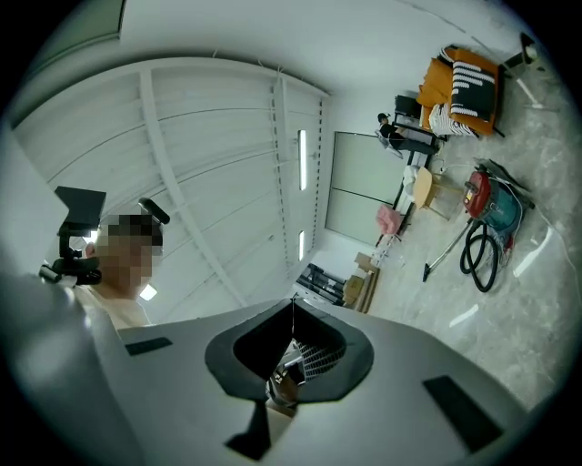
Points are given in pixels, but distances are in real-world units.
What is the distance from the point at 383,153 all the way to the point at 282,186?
2.87m

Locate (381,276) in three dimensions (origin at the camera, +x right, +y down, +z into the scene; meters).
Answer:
(2.918, 1.395, 3.912)

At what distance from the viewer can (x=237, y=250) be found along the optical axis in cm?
247.2

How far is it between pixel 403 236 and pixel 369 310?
7.628 ft

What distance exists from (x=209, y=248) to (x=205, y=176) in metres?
0.98

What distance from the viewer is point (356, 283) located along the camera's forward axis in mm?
5293

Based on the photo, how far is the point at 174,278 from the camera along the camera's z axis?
1536mm

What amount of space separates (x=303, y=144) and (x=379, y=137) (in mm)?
1667

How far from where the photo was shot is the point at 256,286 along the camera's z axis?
343.2cm

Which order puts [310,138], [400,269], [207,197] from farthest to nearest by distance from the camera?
[310,138]
[400,269]
[207,197]

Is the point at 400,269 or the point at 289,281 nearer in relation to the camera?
the point at 400,269

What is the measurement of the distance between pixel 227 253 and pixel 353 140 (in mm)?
4201

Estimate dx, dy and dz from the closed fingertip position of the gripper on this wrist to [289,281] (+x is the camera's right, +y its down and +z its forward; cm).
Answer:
(-7.6, 178.4, 495.2)

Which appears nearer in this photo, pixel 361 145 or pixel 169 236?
pixel 169 236

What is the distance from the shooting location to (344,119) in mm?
2880

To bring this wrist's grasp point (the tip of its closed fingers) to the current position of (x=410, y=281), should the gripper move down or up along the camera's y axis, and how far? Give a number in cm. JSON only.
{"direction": "down", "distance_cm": 75.9}

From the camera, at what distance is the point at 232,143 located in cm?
161.0

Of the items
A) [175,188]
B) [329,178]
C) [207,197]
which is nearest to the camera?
[175,188]

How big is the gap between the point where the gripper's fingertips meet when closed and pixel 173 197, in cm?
166.4

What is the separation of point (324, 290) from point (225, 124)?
7.52 metres

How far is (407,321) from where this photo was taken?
1328 mm

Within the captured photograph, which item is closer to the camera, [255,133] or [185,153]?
[185,153]

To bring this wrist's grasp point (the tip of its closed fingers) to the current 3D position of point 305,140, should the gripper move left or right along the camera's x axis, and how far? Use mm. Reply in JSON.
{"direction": "right", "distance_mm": 254}

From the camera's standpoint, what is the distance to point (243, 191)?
2110 mm

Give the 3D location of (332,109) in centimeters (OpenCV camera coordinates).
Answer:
(108.5, -331.3, 286.5)

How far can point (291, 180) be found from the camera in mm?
3028

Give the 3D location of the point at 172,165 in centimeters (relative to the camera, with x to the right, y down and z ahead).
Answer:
(-129.9, -74.2, 112.3)
